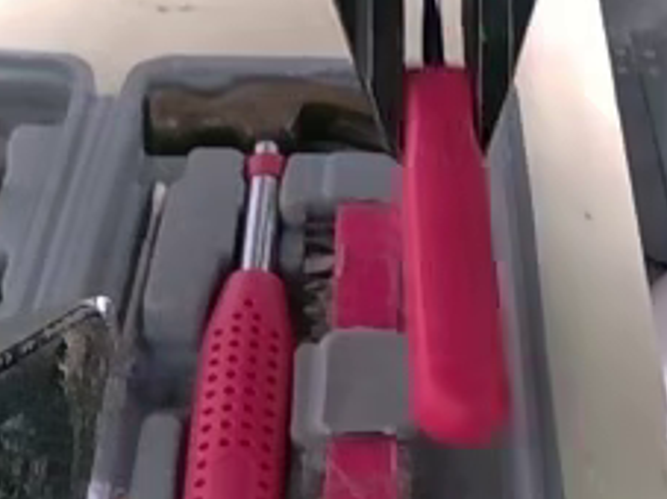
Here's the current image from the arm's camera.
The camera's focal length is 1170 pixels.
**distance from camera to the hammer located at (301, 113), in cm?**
33.1

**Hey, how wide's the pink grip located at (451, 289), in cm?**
1.8

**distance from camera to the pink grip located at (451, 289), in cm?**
23.1

